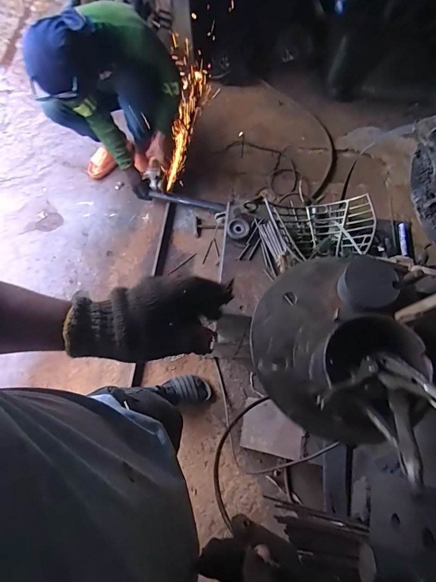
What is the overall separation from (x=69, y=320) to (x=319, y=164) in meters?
1.572

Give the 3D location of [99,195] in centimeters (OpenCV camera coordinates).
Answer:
(-55.8, -45.0, 165.5)

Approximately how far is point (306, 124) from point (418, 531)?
5.386 feet

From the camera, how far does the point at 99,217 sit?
1589mm

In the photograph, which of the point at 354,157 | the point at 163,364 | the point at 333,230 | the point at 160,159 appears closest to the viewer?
the point at 333,230

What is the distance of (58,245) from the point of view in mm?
1575

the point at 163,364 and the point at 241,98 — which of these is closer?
the point at 163,364

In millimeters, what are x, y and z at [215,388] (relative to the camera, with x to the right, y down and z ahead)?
(-11, 349, 1262)

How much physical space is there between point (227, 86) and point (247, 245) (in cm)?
128.3

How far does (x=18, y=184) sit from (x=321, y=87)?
1.627m

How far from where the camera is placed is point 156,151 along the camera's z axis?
1.427 metres

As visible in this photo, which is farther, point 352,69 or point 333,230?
point 352,69

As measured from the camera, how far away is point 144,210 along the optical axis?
1.571 metres

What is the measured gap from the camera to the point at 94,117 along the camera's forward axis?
1.353 meters

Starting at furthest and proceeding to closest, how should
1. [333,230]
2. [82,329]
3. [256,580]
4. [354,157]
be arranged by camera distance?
[354,157]
[333,230]
[82,329]
[256,580]

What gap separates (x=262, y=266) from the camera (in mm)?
855

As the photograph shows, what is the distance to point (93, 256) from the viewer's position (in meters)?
1.550

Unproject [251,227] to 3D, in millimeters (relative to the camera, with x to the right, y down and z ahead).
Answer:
(88, -165, 906)

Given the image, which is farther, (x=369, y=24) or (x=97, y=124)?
(x=369, y=24)

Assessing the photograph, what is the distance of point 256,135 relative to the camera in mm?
1718

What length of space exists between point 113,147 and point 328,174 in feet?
3.140

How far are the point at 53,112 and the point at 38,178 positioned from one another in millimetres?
587

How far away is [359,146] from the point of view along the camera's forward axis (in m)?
1.676
